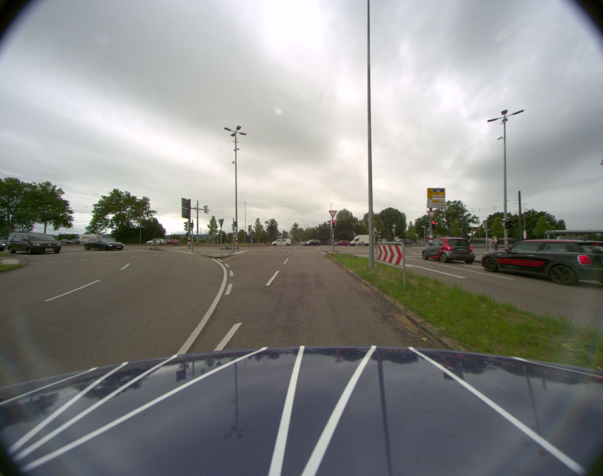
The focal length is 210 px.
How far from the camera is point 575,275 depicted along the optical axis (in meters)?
6.27

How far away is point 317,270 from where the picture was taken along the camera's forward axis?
10.4m

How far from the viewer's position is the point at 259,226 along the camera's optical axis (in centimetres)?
6123

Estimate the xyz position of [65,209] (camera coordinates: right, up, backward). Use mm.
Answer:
(-64572, 8515, -57729)

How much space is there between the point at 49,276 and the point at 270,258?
11590 millimetres

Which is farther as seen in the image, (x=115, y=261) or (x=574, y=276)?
(x=115, y=261)

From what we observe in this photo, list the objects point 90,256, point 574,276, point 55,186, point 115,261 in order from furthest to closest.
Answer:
point 55,186 → point 90,256 → point 115,261 → point 574,276

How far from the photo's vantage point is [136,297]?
6.32 metres

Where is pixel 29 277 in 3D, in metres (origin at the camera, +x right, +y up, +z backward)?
(-12.52, -1.72, -9.72)

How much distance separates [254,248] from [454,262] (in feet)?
73.3

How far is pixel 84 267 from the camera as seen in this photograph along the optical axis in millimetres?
12647

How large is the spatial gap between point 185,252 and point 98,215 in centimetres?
5082

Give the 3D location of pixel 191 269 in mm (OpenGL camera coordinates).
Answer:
(-6034, -1588, -11439)

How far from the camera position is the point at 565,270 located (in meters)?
6.49

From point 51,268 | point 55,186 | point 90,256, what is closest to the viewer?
point 51,268

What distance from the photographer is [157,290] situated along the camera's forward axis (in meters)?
7.22

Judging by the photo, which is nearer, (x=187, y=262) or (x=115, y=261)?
(x=187, y=262)

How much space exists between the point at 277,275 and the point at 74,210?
264 feet

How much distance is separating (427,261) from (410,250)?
13148 millimetres

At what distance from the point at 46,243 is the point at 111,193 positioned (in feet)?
150

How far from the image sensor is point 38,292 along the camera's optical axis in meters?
7.11

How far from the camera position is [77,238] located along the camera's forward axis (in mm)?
48813
